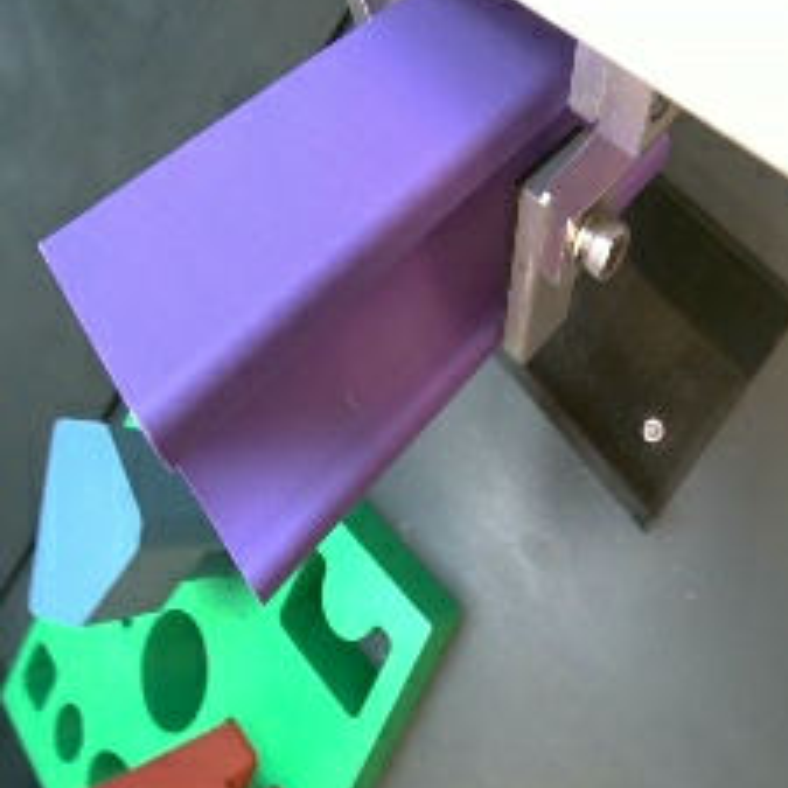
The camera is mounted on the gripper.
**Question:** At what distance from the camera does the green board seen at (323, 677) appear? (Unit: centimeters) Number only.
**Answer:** 29.3

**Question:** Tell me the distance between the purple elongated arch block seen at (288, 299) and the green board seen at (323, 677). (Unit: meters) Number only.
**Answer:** 0.245

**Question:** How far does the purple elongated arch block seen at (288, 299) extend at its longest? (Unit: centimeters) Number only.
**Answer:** 10.7

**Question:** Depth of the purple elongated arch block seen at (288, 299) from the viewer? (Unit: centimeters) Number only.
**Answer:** 8.9

